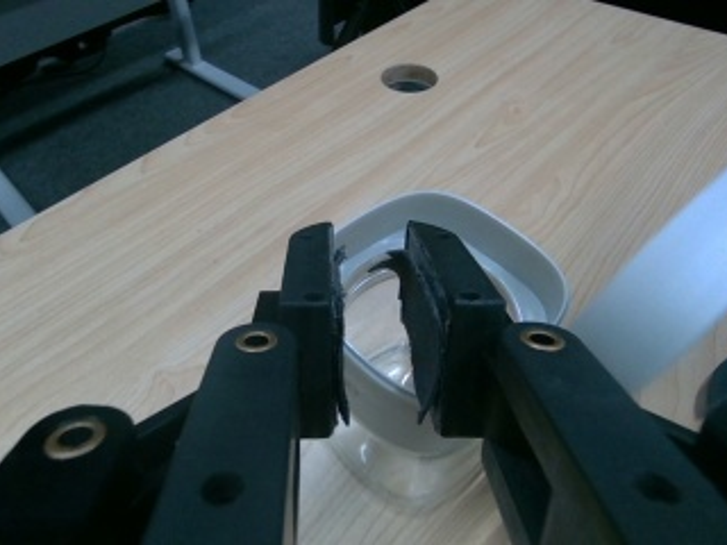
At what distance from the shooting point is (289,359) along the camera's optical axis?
7.0cm

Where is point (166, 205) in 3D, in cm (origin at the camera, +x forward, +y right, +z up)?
(33.2, -13.6, 4.6)

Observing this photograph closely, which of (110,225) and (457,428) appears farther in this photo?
(110,225)

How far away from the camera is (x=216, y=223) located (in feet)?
1.053

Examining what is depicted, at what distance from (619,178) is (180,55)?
1.661 meters

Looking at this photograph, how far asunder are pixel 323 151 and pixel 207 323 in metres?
0.167

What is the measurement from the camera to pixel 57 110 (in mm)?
1488

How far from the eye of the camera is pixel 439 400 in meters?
0.087

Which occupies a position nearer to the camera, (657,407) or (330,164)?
(657,407)

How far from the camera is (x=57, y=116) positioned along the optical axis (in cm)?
146.3

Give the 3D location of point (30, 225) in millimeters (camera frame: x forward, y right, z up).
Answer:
(317, -226, 32)

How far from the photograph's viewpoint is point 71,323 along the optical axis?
268mm

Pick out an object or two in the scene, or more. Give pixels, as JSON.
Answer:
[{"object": "container", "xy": [521, 255]}]

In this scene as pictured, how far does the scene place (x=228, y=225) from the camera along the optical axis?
32.0 centimetres

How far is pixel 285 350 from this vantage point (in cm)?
7.2

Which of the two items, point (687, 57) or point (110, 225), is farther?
point (687, 57)

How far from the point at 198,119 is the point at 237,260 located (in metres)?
1.317
